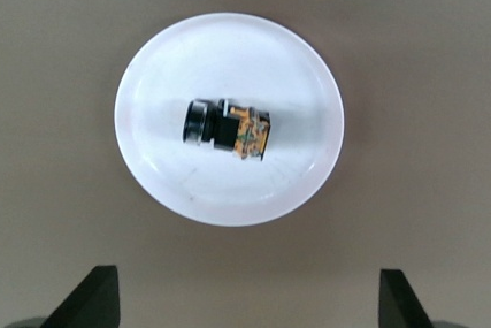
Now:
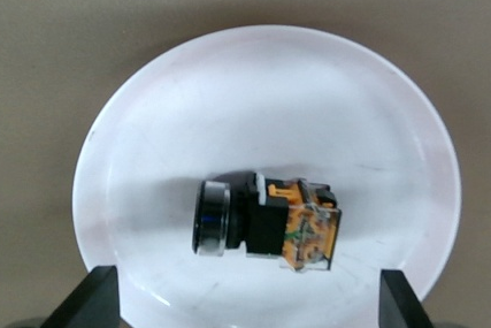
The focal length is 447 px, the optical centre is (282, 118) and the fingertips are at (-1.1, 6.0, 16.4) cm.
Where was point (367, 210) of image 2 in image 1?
[291, 131]
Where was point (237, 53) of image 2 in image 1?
[218, 27]
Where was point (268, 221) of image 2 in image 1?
[227, 127]
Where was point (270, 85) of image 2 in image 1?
[237, 48]
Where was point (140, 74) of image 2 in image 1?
[160, 35]
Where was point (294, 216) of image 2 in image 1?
[243, 125]
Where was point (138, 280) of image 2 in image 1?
[149, 161]
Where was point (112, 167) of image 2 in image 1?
[138, 88]
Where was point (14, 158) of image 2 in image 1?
[80, 77]
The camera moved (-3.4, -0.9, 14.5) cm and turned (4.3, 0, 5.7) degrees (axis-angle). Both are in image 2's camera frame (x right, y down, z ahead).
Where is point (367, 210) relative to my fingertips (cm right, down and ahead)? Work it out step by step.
In image 1: (291, 131)
Lens distortion: small
Without the rotation = (291, 131) rotated by (-4.3, 0, -5.7) degrees = (294, 164)
Parallax in x = 294 - 367 = -73 px
Pixels from centre = 294 - 282 = 12 px
Depth = (focal length · move right - pixels from centre · move ahead) / parallax = (447 · (-3.4) - 12 · 14.5) / (-73) = (-1519.8 - 174) / (-73) = -1693.8 / (-73) = 23.2 cm
Right of the camera = (x - centre x) · depth / focal length = (367 - 282) · 23.2 / 447 = 4.4 cm
Down from the camera = (y - centre y) · depth / focal length = (210 - 118) · 23.2 / 447 = 4.8 cm
From the fingertips = (right, down, depth) - fingertips = (4.4, 4.8, 23.2) - (-1.1, 6.0, 16.4) = (5.5, -1.2, 6.8) cm
Between the fingers? no
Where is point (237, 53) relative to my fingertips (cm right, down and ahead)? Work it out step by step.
In image 1: (218, 27)
Lens distortion: small
Without the rotation = (218, 27) rotated by (-4.3, 0, -5.7) degrees = (212, 68)
Parallax in x = 212 - 237 = -25 px
Pixels from centre = 212 - 282 = -70 px
Depth = (focal length · move right - pixels from centre · move ahead) / parallax = (447 · (-3.4) - (-70) · 14.5) / (-25) = (-1519.8 - (-1015)) / (-25) = -504.8 / (-25) = 20.2 cm
Right of the camera = (x - centre x) · depth / focal length = (237 - 282) · 20.2 / 447 = -2.0 cm
Down from the camera = (y - centre y) · depth / focal length = (53 - 118) · 20.2 / 447 = -2.9 cm
From the fingertips = (right, down, depth) - fingertips = (-2.0, -2.9, 20.2) - (-1.1, 6.0, 16.4) = (-0.9, -8.9, 3.8) cm
Between the fingers? no
